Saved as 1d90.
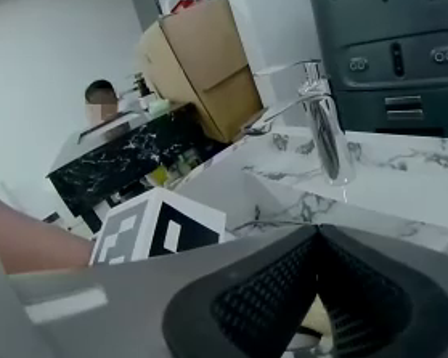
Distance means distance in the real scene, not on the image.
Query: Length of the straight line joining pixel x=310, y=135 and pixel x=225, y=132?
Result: 0.512 m
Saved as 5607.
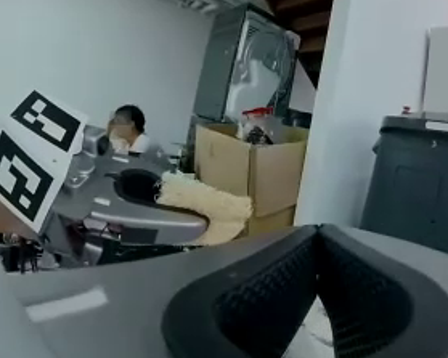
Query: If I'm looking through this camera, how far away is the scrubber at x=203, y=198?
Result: 0.239 m
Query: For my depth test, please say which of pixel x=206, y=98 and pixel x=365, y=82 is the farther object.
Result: pixel x=206, y=98
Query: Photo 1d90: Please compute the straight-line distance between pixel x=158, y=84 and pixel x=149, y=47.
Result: 0.197 m
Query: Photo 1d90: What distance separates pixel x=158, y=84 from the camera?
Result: 1.019 m
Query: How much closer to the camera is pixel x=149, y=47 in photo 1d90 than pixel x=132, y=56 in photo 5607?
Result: 2.007 m
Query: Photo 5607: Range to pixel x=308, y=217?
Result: 0.920 m
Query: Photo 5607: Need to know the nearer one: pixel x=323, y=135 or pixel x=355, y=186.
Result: pixel x=323, y=135
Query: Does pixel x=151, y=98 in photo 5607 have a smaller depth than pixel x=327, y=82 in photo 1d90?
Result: nope
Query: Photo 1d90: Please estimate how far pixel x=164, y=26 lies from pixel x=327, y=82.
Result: 0.609 m
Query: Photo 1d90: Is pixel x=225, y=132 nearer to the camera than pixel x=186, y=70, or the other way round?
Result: pixel x=186, y=70
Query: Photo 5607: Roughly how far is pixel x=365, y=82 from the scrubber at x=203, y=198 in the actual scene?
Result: 0.949 m
